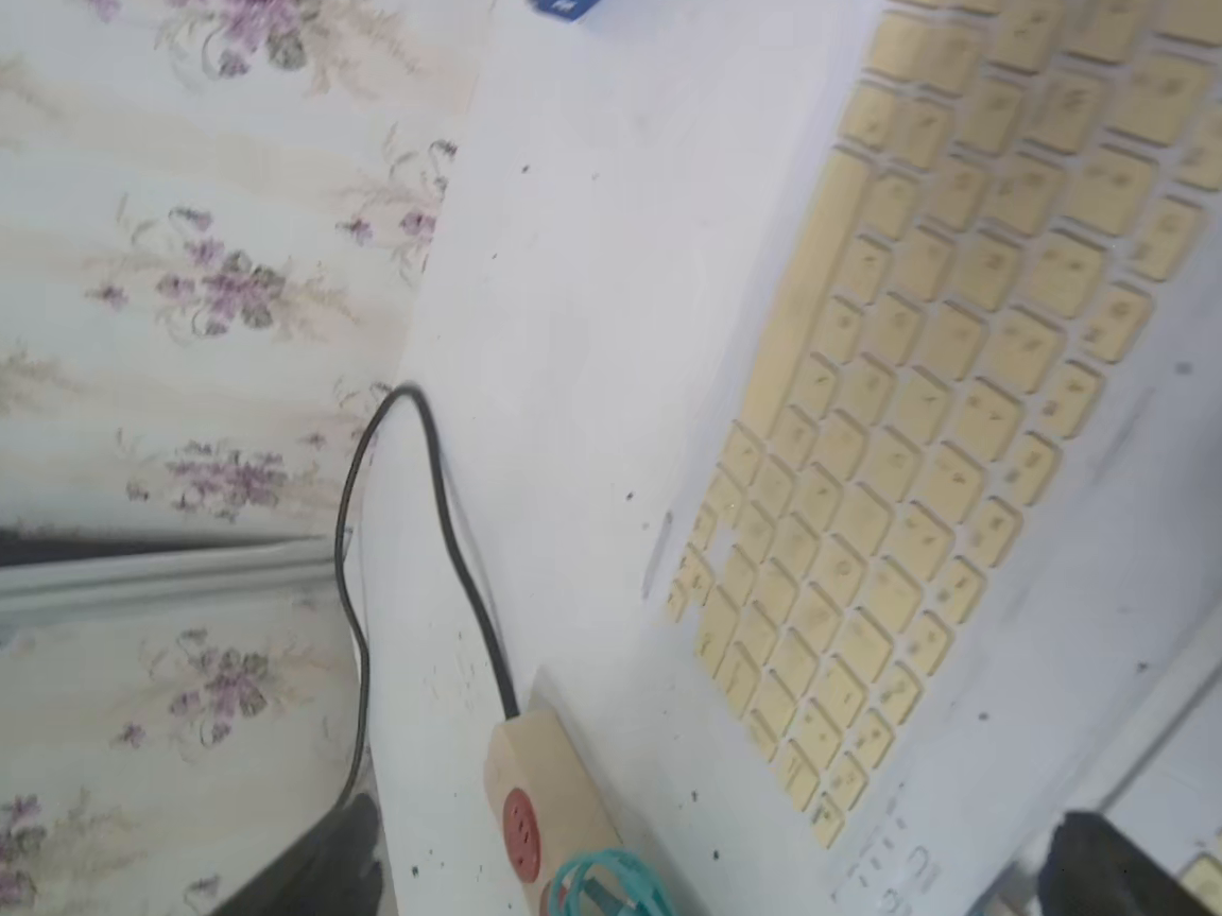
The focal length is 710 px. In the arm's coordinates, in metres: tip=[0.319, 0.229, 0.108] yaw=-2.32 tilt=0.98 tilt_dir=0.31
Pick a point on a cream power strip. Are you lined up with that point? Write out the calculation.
Cream power strip: at (546, 805)
Where the gripper would land if lowered straight down: (1082, 674)
Gap right in the picture ≈ -0.222 m
Gap up in the picture ≈ -0.114 m
Picture right, in the arm's axes = (cos(yaw), sin(yaw)) = (cos(-2.32), sin(-2.32)) = (-0.681, -0.732)
Picture up, in the arm's axes = (-sin(yaw), cos(yaw)) = (0.732, -0.681)
Move = gap right * picture right + gap up * picture up = -0.222 * (-0.681, -0.732) + (-0.114) * (0.732, -0.681) = (0.068, 0.240) m
Goal = tip + move = (0.319, 0.229) + (0.068, 0.240) = (0.387, 0.469) m
Length of the move = sqrt(0.068^2 + 0.240^2) = 0.249 m
Lined up (within 0.02 m)? 0.249 >= 0.02, so no
